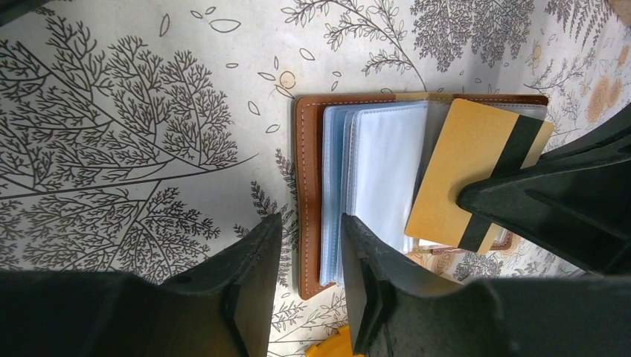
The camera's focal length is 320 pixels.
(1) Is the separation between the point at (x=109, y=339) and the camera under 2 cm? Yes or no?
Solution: No
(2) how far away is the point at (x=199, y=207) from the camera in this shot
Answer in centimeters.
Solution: 13.0 cm
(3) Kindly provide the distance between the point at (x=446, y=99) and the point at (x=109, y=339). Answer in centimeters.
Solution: 19.2 cm
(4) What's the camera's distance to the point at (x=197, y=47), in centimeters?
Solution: 11.4 cm
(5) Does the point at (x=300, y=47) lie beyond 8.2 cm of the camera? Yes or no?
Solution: Yes
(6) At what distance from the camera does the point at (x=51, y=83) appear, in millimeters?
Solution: 95 mm
